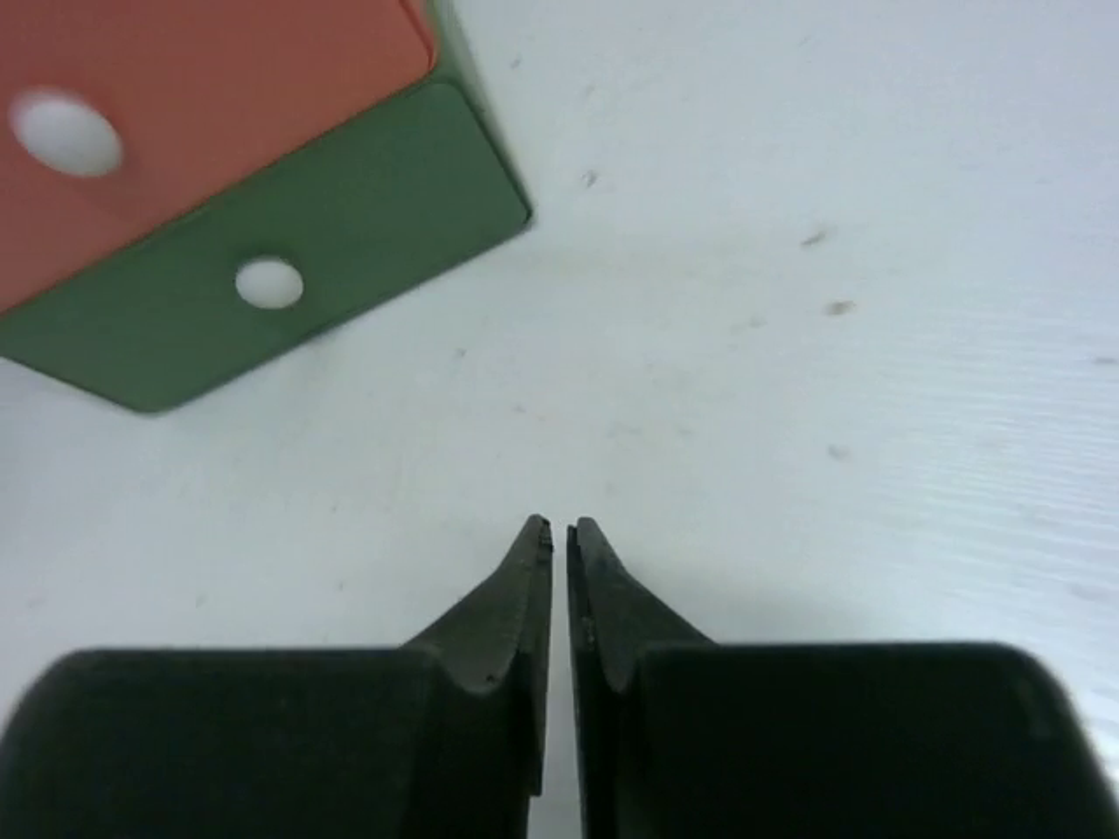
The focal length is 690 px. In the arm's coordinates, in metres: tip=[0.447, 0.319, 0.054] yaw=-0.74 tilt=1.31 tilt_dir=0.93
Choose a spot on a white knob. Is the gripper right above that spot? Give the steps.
White knob: pixel (56, 123)
Where the gripper would land: (636, 591)
Gap right in the image ≈ -0.102 m
Gap up in the image ≈ 0.092 m
Image right, in the arm's axes = (cos(yaw), sin(yaw)) = (cos(-0.74), sin(-0.74)) = (0.738, -0.674)
Image up, in the arm's axes = (-sin(yaw), cos(yaw)) = (0.674, 0.738)
Move = gap right * image right + gap up * image up = -0.102 * (0.738, -0.674) + 0.092 * (0.674, 0.738) = (-0.013, 0.137) m
Target = tip + move = (0.447, 0.319) + (-0.013, 0.137) = (0.434, 0.456) m
Length of the move = sqrt((-0.013)^2 + 0.137^2) = 0.138 m
Lined up (within 0.02 m)? 0.138 >= 0.02, so no
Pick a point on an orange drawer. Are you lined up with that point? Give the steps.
Orange drawer: pixel (207, 88)
Where the gripper would land: (636, 591)
Gap right in the image ≈ -0.069 m
Gap up in the image ≈ 0.102 m
Image right, in the arm's axes = (cos(yaw), sin(yaw)) = (cos(-0.74), sin(-0.74)) = (0.738, -0.674)
Image up, in the arm's axes = (-sin(yaw), cos(yaw)) = (0.674, 0.738)
Move = gap right * image right + gap up * image up = -0.069 * (0.738, -0.674) + 0.102 * (0.674, 0.738) = (0.018, 0.122) m
Target = tip + move = (0.447, 0.319) + (0.018, 0.122) = (0.465, 0.441) m
Length of the move = sqrt(0.018^2 + 0.122^2) = 0.123 m
Lined up (within 0.02 m)? 0.123 >= 0.02, so no
